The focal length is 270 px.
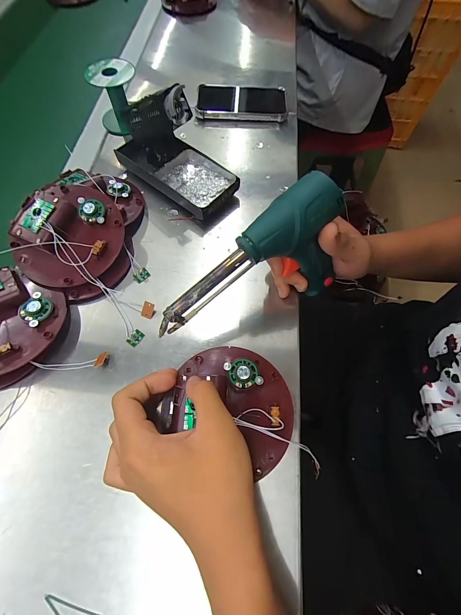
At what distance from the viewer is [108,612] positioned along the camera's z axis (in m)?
0.202

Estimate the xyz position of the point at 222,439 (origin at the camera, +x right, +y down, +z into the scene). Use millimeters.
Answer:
(-5, 92, 188)

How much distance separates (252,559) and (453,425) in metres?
0.192

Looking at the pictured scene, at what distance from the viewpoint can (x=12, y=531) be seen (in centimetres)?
21.9

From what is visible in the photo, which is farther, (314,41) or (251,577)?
(314,41)

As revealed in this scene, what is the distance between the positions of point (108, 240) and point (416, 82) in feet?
5.512

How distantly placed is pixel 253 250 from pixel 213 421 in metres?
0.132

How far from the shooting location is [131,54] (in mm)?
768

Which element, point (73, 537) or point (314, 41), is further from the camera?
point (314, 41)

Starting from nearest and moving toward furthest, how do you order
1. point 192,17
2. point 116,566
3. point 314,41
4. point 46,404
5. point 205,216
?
point 116,566
point 46,404
point 205,216
point 192,17
point 314,41

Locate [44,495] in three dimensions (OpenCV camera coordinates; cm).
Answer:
(-15.9, 16.0, 22.9)

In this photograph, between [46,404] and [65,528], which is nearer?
[65,528]

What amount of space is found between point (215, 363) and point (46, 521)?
188 millimetres

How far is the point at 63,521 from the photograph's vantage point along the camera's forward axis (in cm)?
22.2

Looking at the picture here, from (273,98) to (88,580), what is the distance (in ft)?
2.146

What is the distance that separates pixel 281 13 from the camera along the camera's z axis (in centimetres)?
67.9

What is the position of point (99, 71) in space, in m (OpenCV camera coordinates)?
(-0.186, -0.333, 0.380)

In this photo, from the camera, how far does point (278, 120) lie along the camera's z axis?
437 mm

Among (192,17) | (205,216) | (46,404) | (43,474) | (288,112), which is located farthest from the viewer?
(192,17)

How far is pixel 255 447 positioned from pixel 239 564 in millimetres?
90

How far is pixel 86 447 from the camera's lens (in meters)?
0.246

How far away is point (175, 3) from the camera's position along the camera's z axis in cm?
59.5

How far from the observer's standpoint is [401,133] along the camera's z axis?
4.838ft
